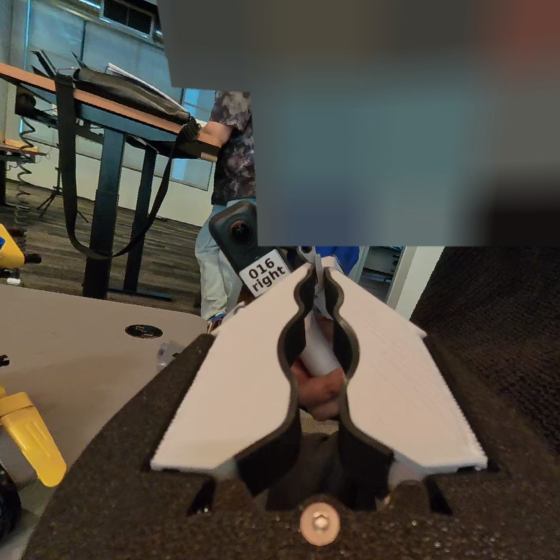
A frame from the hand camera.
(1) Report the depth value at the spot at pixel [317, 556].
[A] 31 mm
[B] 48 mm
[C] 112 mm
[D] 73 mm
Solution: B
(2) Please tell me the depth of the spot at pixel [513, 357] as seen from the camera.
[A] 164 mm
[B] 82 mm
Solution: A
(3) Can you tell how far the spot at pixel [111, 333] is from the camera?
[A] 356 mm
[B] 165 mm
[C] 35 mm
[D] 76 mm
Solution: A
